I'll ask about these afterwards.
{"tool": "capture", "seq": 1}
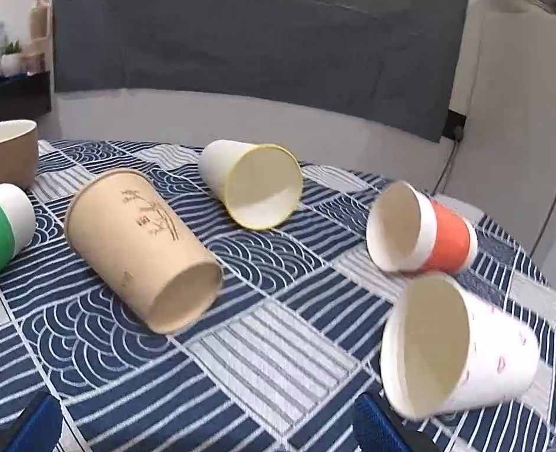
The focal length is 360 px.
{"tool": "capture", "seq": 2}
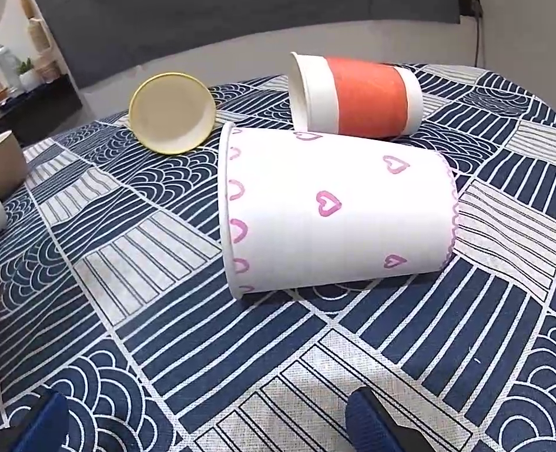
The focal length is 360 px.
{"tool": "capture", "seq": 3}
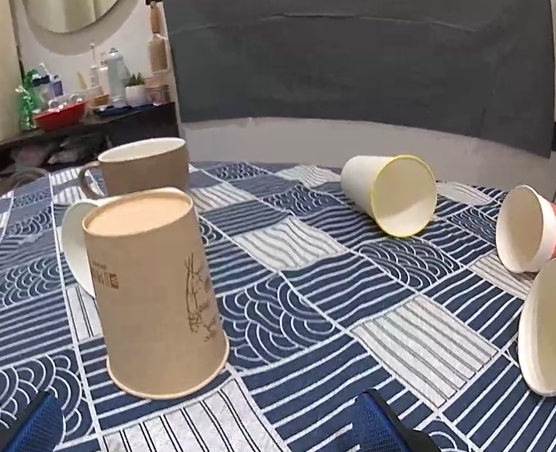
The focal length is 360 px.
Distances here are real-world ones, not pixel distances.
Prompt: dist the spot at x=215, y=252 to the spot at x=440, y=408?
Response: Just about 208 mm.

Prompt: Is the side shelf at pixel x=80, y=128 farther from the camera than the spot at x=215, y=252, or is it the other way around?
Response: It would be the side shelf at pixel x=80, y=128.

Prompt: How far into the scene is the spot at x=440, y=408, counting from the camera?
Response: That's 153 mm.

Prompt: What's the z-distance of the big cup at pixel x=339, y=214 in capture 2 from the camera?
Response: 125 mm or so.

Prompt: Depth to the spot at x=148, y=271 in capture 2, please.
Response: I'd estimate 192 mm.

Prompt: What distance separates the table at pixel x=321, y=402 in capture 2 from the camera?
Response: That's 119 mm.

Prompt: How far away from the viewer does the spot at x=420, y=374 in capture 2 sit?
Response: About 121 mm.

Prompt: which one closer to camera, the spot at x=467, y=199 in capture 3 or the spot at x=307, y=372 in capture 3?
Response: The spot at x=307, y=372 in capture 3, by the look of it.

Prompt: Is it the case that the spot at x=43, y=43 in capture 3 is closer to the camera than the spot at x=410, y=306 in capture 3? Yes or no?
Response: No.

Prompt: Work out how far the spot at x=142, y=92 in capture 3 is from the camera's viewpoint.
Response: It's about 1059 mm away.

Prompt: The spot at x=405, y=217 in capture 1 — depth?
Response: Around 289 mm.

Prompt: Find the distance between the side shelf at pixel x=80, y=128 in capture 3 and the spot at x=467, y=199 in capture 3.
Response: ~946 mm

